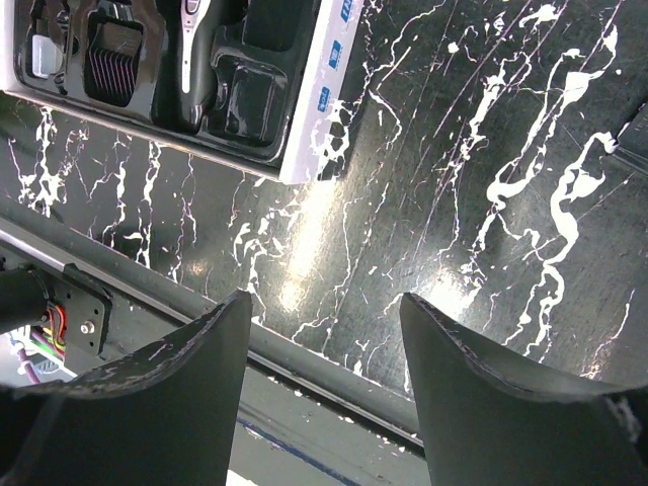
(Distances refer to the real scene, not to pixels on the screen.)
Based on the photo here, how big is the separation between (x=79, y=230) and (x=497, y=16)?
42.1cm

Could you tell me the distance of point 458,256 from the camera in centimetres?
28.8

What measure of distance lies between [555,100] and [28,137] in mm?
484

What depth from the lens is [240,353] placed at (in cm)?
13.0

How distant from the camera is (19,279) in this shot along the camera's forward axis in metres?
0.405

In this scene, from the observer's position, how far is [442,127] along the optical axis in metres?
0.275

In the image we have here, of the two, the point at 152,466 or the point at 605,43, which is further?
the point at 605,43

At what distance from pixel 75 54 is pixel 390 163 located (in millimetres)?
258

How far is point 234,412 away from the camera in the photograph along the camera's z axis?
0.123 metres

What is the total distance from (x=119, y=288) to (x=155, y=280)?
5.2cm

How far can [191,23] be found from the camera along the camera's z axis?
267 mm

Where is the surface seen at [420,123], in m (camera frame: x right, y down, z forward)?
(0.065, -0.088, 0.279)

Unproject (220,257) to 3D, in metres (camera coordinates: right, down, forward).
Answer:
(-0.097, 0.009, 0.357)

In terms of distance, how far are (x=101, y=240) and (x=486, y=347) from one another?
41.2cm

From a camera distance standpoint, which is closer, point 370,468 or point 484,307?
point 484,307

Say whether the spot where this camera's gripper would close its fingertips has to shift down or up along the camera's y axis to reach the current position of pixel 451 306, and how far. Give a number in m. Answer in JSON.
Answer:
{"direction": "down", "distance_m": 0.025}

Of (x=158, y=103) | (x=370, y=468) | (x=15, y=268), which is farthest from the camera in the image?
(x=15, y=268)

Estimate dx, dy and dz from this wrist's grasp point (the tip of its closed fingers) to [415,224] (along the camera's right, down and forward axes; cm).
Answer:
(6.7, -3.6, 14.5)

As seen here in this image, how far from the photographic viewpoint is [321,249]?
12.70 inches

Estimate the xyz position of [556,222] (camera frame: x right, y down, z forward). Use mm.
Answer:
(152, -17, 262)

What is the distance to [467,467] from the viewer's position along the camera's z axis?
0.079 meters

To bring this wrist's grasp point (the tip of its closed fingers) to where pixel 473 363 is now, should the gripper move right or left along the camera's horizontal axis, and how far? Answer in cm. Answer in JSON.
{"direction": "right", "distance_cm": 3.1}

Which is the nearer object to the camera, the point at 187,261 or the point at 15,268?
the point at 187,261

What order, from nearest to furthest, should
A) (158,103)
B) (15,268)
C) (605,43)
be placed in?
(605,43) → (158,103) → (15,268)

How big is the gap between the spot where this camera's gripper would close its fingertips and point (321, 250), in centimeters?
17.4

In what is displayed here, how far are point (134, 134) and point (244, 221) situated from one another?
0.107 metres

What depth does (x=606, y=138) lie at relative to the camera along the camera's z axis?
0.244 meters
